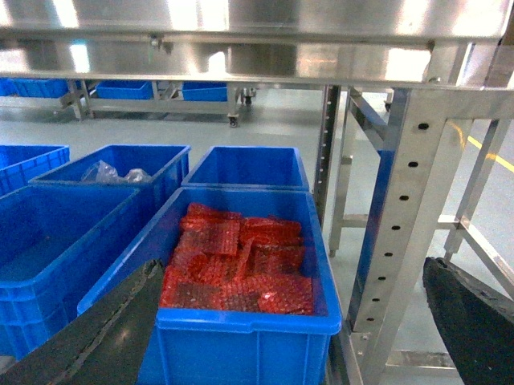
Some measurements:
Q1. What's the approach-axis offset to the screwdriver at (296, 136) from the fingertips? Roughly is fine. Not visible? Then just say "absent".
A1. absent

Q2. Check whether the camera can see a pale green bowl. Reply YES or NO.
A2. NO

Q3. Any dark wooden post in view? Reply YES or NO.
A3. NO

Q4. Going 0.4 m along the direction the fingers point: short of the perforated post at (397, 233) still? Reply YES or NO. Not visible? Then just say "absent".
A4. NO

